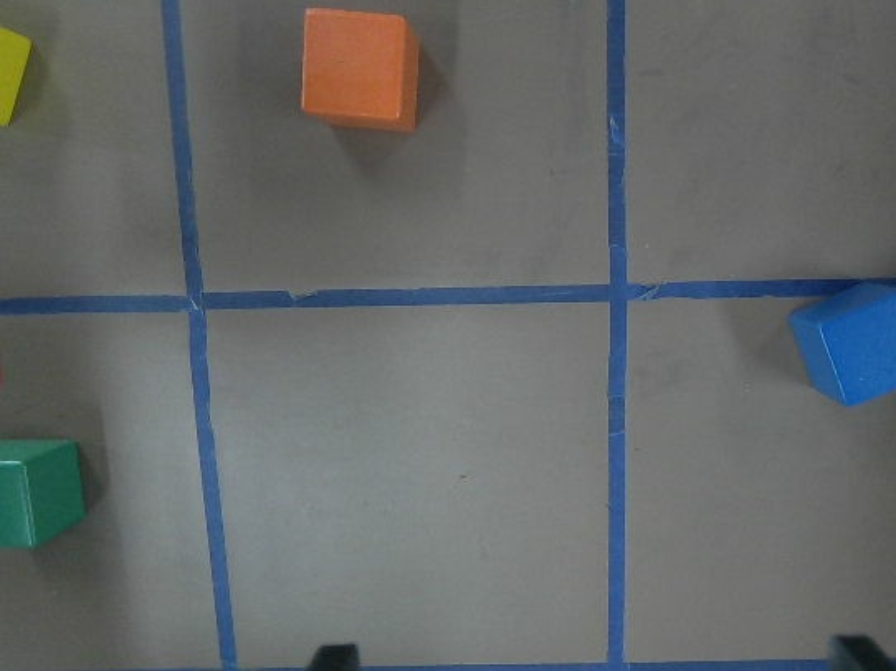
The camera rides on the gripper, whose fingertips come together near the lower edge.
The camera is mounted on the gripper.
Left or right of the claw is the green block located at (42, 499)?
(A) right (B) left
(B) left
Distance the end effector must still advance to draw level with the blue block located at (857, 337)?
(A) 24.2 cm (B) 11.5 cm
(A) 24.2 cm
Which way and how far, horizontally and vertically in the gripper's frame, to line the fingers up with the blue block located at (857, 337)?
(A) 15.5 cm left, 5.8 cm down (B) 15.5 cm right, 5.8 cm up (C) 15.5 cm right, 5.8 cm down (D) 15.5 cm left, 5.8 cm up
(B) 15.5 cm right, 5.8 cm up
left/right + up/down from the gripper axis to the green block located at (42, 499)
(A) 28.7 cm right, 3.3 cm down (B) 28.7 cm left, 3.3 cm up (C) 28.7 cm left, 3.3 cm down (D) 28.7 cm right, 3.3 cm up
(C) 28.7 cm left, 3.3 cm down
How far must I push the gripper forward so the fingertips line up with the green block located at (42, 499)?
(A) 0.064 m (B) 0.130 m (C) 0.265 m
(C) 0.265 m
